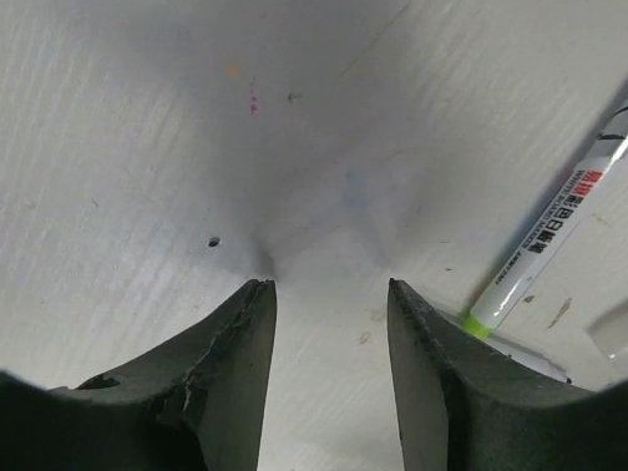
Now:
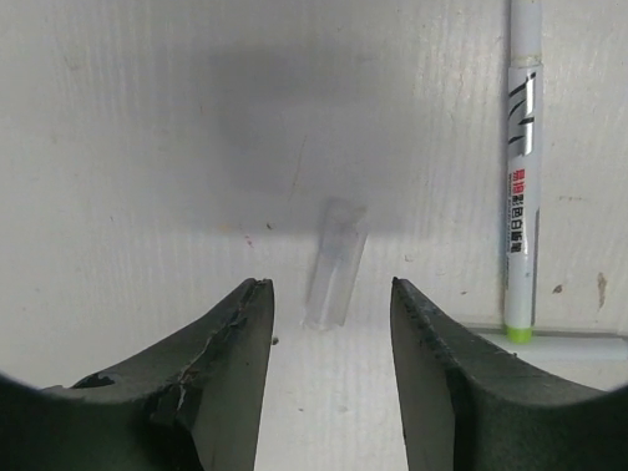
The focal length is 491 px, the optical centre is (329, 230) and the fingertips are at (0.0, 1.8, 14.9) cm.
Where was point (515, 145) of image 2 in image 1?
[608, 143]
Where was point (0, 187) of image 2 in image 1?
out of view
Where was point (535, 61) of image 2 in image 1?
out of view
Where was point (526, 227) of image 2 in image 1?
[561, 232]
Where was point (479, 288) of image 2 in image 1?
[464, 271]
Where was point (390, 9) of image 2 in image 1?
out of view
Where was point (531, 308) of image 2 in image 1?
[508, 310]
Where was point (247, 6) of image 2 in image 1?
out of view
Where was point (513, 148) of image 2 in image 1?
[603, 147]
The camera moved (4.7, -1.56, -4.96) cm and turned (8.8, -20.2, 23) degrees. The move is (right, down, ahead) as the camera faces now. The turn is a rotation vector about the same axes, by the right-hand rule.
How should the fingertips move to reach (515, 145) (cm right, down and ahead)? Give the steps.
Match in image 1: (608, 143)
Lens distortion: small
Corrected for the turn = (608, 143) rotated by (-8.8, 20.2, -23) degrees = (819, 34)
Shift in x = 819 - 515 = 304 px
Pixels from centre = 819 - 329 = 490 px
Depth = (focal length * move right - pixels from centre * move ahead) / shift = (491 * 4.7 - 490 * (-4.96)) / 304 = (2307.7 - (-2430.4)) / 304 = 4738.1 / 304 = 15.6 cm
Right of the camera = (x - centre x) * depth / focal length = (515 - 329) * 15.6 / 491 = 5.9 cm
Down from the camera = (y - centre y) * depth / focal length = (145 - 230) * 15.6 / 491 = -2.7 cm
Offset = (right, down, depth) - fingertips = (5.9, -2.7, 15.6) - (0.0, 1.8, 14.9) = (5.9, -4.5, 0.7) cm
Between the fingers? no
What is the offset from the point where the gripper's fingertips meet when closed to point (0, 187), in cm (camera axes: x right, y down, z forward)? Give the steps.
Match in image 1: out of view, so can't triangulate
Depth by eye ~ 17.1 cm
Right of the camera = (x - centre x) * depth / focal length = (0 - 329) * 17.1 / 491 = -11.5 cm
Down from the camera = (y - centre y) * depth / focal length = (187 - 230) * 17.1 / 491 = -1.5 cm
Offset = (right, down, depth) - fingertips = (-11.5, -1.5, 17.1) - (0.0, 1.8, 14.9) = (-11.5, -3.3, 2.2) cm
Between the fingers? no
